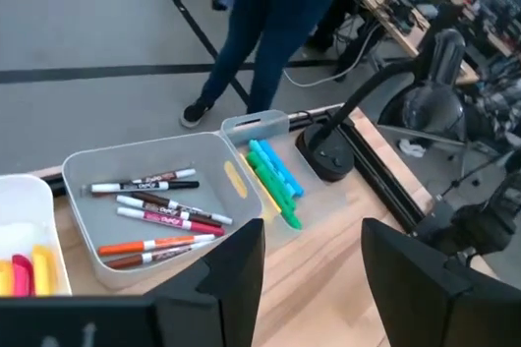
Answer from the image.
> my fingertips and the white bin at (37, 197), less than 60 cm apart? Yes or no?
yes
> The grey bin at (146, 147) within 60 cm of the fingers' ends? Yes or no?
yes
